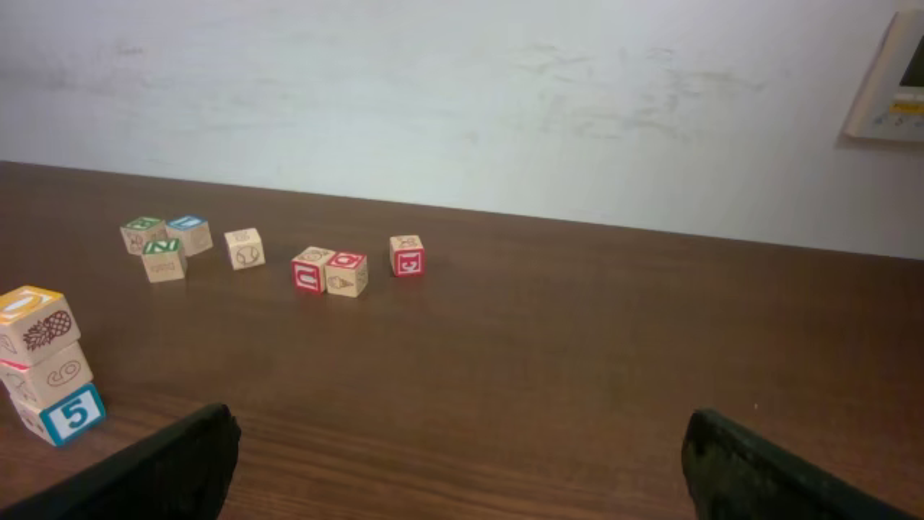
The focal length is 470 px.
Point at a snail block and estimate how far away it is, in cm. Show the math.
Position in the image: (246, 244)
Opposite edges: (241, 229), (249, 266)
Size in the image = √((249 - 241)² + (266 - 229)²) = 38 px
True size ≈ 3.8 cm
Depth = focal length × true size / size in the image = 470 × 3.8 / 38 = 47.0 cm
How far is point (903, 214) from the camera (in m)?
0.54
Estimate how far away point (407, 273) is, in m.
0.48
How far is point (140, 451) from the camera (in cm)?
7.0
